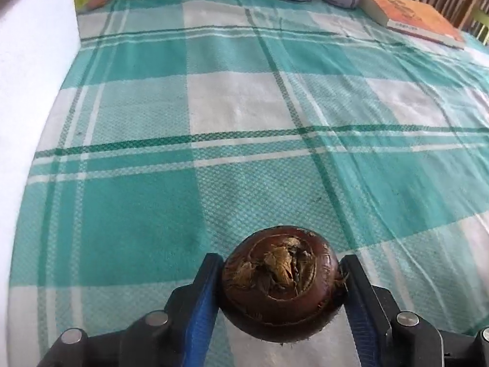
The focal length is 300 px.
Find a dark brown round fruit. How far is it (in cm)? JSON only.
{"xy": [282, 288], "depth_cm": 9.7}
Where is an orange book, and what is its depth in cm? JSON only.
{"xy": [400, 14], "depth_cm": 41.1}
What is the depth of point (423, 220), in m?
0.191
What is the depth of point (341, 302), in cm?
10.4
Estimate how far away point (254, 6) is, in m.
0.352
